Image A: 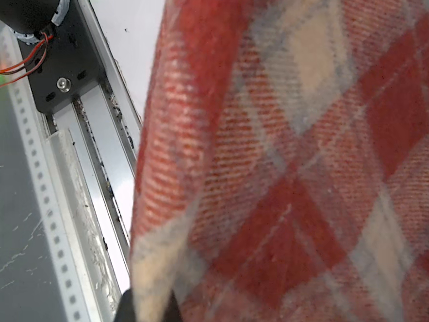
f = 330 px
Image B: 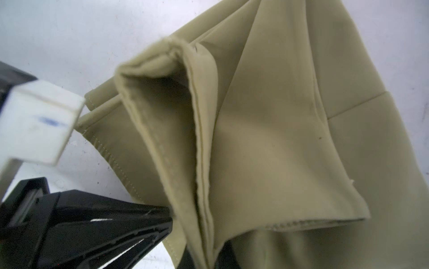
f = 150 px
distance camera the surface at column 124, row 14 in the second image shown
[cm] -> 14.5 cm
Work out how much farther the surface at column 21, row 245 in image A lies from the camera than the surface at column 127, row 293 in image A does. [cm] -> 16.2 cm
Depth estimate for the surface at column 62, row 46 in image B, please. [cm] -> 15.7 cm
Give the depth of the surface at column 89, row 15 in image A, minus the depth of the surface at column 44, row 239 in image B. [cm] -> 19.5 cm
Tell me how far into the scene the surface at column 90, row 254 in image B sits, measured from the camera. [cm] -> 8.8 cm
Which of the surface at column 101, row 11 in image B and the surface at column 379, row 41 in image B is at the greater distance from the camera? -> the surface at column 101, row 11 in image B
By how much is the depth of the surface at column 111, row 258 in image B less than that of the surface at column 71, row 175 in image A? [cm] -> 13.8 cm
